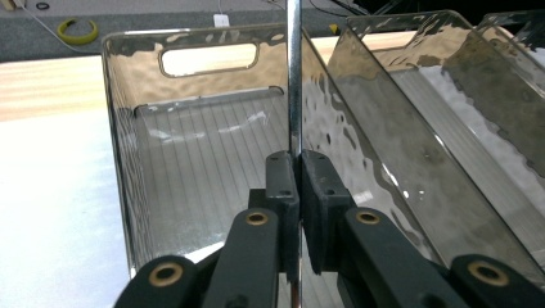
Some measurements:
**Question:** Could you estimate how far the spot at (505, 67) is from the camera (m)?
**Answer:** 0.278

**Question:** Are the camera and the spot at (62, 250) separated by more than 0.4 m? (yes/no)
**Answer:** no

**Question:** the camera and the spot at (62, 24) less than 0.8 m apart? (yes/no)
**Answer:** no

